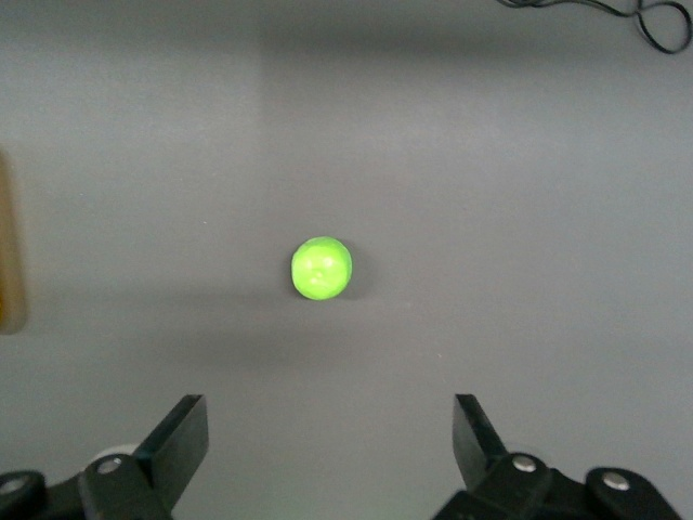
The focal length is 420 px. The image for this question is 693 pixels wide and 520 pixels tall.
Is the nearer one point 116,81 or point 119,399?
point 116,81

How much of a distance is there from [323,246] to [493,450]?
40.3 centimetres

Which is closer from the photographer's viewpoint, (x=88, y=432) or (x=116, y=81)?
(x=116, y=81)

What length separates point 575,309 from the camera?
0.568 meters

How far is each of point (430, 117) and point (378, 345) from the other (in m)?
0.307

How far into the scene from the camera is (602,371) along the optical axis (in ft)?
1.918

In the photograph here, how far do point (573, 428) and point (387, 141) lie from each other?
1.598 feet

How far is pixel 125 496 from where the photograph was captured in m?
0.094

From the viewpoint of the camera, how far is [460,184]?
538 millimetres

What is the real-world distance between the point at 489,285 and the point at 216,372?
1.309 feet

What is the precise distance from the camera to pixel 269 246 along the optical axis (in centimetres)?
55.6

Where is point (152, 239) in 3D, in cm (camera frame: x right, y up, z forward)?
(-26.3, 2.9, 55.6)

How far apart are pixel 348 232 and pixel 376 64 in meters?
0.210

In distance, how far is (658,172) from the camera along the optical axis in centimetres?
53.1

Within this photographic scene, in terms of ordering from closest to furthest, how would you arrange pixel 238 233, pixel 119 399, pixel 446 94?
pixel 446 94
pixel 238 233
pixel 119 399

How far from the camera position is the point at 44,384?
59.9 cm

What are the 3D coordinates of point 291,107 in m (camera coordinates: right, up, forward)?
(-0.072, 0.192, 0.522)

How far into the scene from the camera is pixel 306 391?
596 mm

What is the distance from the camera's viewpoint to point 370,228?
55.0 cm

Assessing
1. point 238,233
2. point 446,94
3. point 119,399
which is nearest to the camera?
point 446,94

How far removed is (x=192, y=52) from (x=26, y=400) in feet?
1.784

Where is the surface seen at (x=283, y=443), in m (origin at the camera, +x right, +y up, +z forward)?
(-0.097, -0.267, 0.613)
